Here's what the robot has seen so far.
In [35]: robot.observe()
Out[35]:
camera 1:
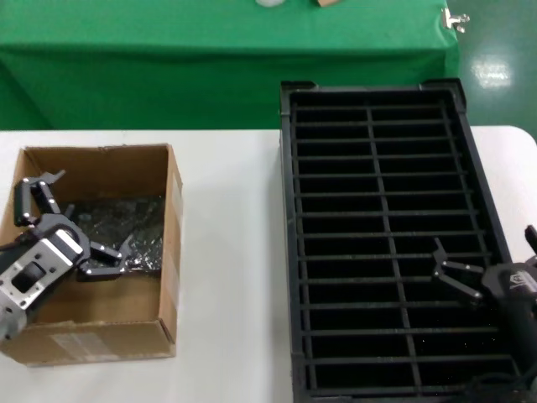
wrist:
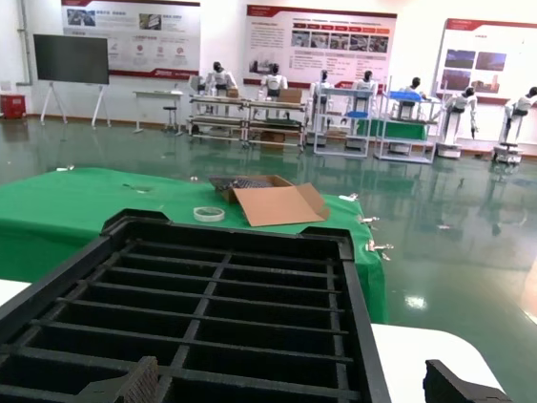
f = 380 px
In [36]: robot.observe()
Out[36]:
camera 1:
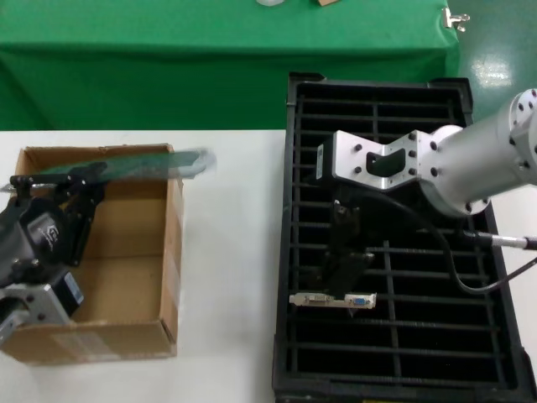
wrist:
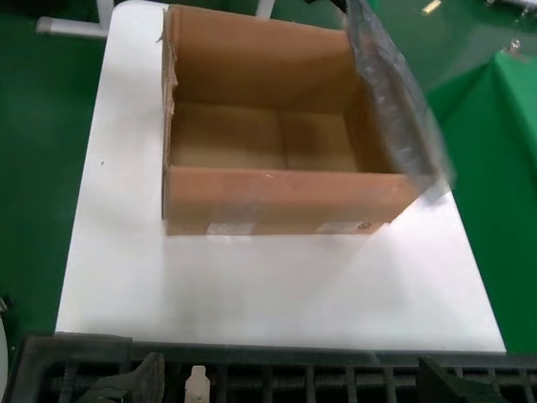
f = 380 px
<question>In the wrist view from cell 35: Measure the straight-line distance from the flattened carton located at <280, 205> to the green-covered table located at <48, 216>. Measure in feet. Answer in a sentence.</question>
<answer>That's roughly 1.8 ft.</answer>
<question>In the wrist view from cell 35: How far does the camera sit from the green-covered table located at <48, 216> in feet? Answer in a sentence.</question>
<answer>I'd estimate 2.8 ft.</answer>
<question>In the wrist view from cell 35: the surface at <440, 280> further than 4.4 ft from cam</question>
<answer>Yes.</answer>
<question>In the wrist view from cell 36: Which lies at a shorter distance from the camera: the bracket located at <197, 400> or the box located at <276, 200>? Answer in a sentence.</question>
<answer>The bracket is closer to the camera.</answer>
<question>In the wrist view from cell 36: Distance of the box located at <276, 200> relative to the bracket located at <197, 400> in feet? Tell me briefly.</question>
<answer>approx 0.7 ft</answer>
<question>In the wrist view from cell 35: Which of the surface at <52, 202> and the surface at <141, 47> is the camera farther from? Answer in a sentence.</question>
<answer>The surface at <141, 47> lies farther out.</answer>
